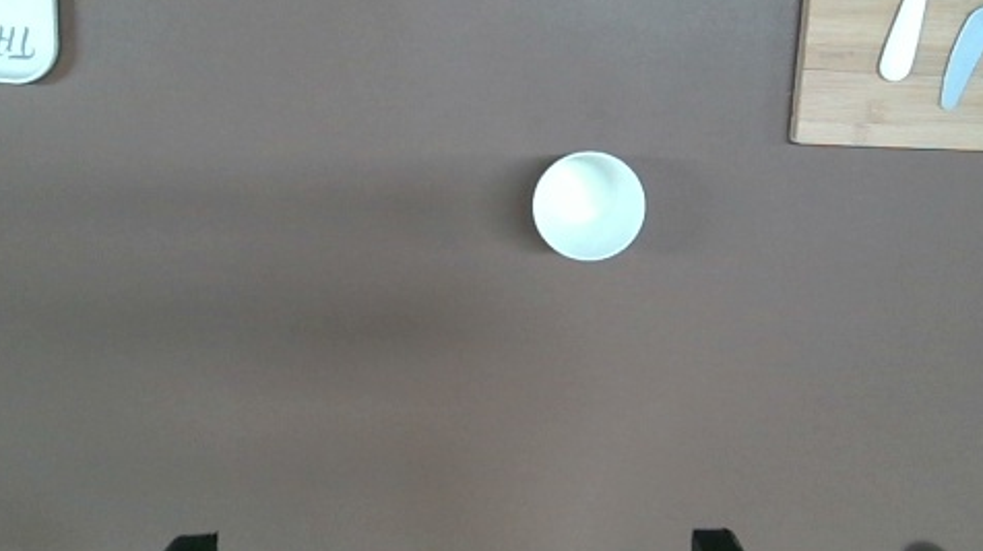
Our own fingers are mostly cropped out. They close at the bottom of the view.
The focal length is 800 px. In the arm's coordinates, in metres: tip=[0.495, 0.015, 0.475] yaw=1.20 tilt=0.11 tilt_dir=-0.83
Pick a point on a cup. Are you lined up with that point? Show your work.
Cup: pixel (589, 203)
Where the gripper would land: (518, 197)
Error right in the picture ≈ 0.053 m
Error up in the picture ≈ 0.000 m
Picture right, in the arm's axes = (cos(yaw), sin(yaw)) = (cos(1.20), sin(1.20)) = (0.362, 0.932)
Picture up, in the arm's axes = (-sin(yaw), cos(yaw)) = (-0.932, 0.362)
Move = error right * picture right + error up * picture up = 0.053 * (0.362, 0.932) + 0.000 * (-0.932, 0.362) = (0.019, 0.049) m
New position = tip + move = (0.495, 0.015) + (0.019, 0.049) = (0.514, 0.064) m
Length of the move = sqrt(0.019^2 + 0.049^2) = 0.053 m
Lined up (within 0.02 m)? 0.053 >= 0.02, so no
